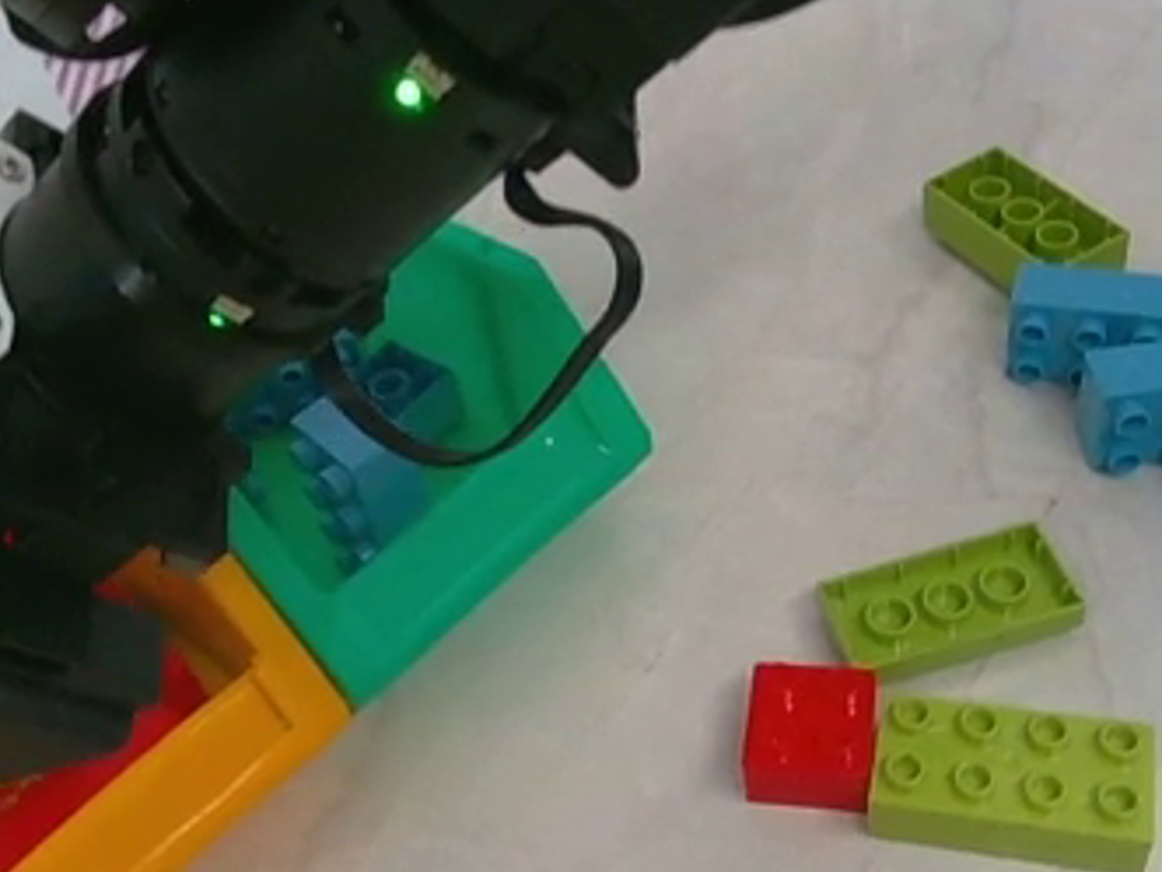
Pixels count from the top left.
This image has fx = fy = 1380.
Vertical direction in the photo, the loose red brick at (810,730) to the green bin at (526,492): up.
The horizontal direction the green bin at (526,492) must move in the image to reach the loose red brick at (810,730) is right.
